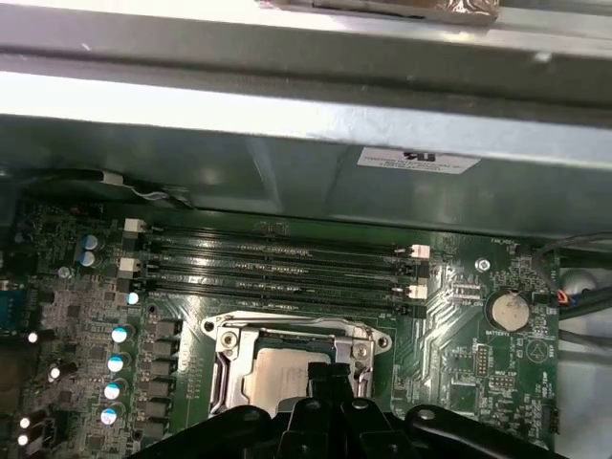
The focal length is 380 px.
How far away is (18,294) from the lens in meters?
0.202

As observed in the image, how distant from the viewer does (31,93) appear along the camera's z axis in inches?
2.44

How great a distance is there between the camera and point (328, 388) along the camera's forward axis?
0.130 metres

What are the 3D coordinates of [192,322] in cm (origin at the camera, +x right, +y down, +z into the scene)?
(-6.0, 4.8, 20.4)

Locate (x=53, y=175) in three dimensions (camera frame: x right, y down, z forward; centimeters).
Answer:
(-10.2, -2.4, 15.2)

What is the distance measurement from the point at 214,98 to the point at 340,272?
15.4 centimetres

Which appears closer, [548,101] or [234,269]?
[548,101]

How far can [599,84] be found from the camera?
6.2 centimetres

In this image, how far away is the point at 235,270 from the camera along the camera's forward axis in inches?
8.06

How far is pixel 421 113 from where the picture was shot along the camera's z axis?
6.2 centimetres

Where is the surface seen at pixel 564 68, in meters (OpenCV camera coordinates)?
(0.043, -0.027, 0.061)

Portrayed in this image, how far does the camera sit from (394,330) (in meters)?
0.205

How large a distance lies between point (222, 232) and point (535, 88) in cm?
16.9

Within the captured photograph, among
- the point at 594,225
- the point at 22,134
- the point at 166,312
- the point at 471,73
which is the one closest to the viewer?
the point at 471,73

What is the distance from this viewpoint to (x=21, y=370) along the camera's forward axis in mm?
192

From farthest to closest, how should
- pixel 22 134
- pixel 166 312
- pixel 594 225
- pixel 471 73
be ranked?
pixel 166 312, pixel 594 225, pixel 22 134, pixel 471 73

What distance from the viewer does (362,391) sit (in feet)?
0.640

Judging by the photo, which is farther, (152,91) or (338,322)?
(338,322)

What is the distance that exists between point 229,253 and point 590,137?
0.171 m

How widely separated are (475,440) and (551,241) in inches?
5.75

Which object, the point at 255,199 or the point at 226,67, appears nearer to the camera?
the point at 226,67

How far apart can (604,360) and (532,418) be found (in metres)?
0.061

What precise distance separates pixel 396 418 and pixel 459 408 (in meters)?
0.114
